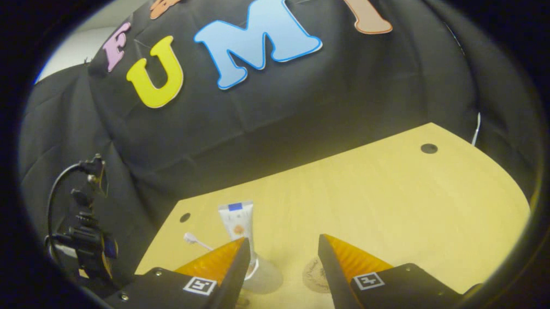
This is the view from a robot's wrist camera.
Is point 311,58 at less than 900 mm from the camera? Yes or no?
yes
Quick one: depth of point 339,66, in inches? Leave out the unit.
16.8
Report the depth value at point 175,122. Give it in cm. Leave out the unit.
58.3
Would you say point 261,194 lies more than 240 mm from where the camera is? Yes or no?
yes
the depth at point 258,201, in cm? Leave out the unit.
49.5
